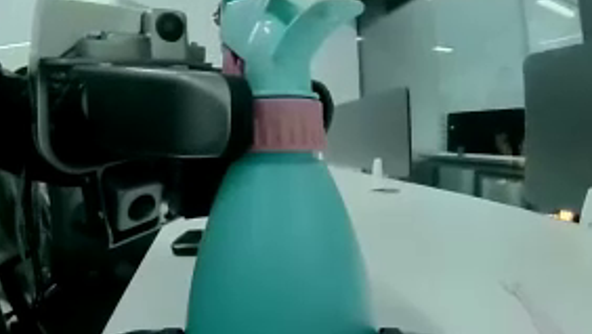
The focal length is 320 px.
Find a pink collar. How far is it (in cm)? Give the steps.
Pixel: (284, 124)
Edge pixels: (252, 124), (324, 124)
Span in the image = 324 - 252 = 72 px
Real span ≈ 2.0 cm
Depth = focal length * real span / span in the image = 320 * 2.0 / 72 = 8.9 cm
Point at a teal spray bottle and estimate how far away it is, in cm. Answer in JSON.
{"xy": [278, 330], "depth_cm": 7.3}
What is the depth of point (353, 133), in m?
1.08
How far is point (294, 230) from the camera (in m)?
0.08
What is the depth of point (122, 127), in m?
0.10
